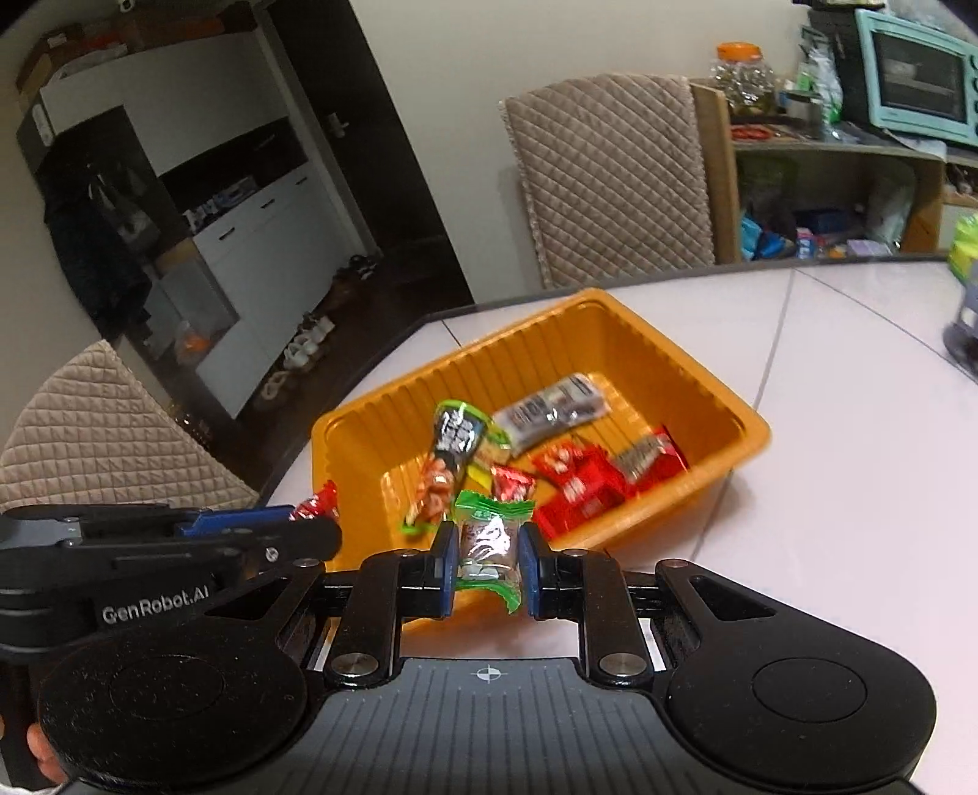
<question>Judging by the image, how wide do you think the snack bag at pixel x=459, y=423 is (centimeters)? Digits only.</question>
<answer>3.2</answer>
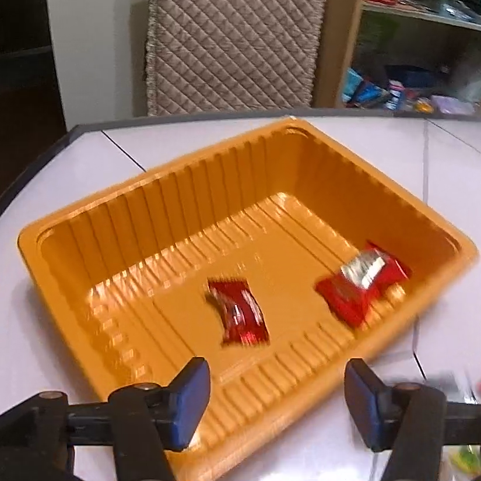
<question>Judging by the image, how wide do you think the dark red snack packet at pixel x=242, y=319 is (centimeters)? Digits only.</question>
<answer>2.8</answer>
